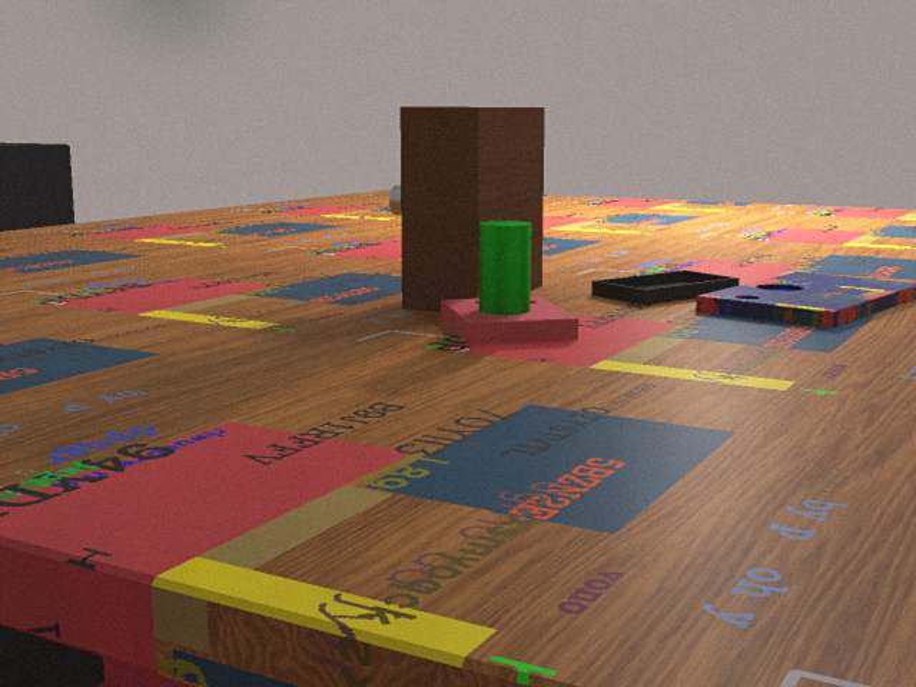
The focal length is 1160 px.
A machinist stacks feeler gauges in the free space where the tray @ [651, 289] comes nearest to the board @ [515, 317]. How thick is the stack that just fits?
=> 8.0 cm
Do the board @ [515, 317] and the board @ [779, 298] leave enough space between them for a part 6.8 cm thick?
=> yep
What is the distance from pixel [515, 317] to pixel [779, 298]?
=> 19.0 cm
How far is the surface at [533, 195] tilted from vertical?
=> 0 deg
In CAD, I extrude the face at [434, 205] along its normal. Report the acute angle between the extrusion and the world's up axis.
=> 90 deg
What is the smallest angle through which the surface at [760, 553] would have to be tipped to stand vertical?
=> 90 deg
